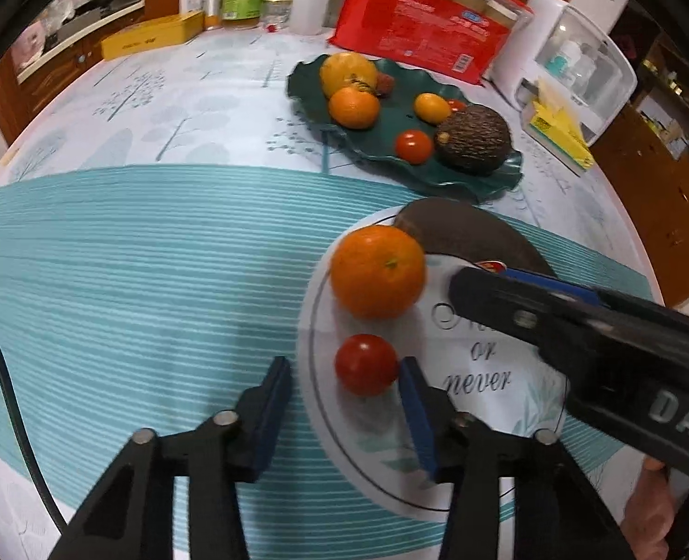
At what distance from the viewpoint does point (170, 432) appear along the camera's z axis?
0.325 feet

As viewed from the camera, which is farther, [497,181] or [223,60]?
[223,60]

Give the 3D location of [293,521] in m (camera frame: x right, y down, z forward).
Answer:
(-0.023, 0.108, 0.093)

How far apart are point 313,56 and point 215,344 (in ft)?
1.269

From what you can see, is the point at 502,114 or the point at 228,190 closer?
the point at 228,190

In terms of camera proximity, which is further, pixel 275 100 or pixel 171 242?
pixel 275 100

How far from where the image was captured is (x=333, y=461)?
111 millimetres

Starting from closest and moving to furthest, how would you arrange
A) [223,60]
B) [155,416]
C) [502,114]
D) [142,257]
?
[155,416] < [142,257] < [223,60] < [502,114]

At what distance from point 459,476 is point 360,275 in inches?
3.37

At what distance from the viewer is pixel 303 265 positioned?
6.04 inches

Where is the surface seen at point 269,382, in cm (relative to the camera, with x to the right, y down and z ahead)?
(-2.7, 3.6, 9.5)

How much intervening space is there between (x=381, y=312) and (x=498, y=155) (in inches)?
6.75

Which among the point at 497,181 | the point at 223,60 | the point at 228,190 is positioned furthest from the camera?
the point at 223,60

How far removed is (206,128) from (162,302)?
15.2 centimetres

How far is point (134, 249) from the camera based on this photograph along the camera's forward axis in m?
0.134

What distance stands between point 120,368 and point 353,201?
0.169 meters

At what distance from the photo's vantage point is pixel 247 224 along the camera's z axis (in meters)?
0.158

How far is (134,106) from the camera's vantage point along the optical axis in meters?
0.195

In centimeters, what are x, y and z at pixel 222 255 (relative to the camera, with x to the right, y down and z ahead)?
(-6.6, -1.4, 14.5)

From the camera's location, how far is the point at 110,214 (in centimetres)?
13.9

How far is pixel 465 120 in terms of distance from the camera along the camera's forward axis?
0.187m

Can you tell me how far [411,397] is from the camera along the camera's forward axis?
96 mm

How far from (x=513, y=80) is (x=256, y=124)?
490 mm
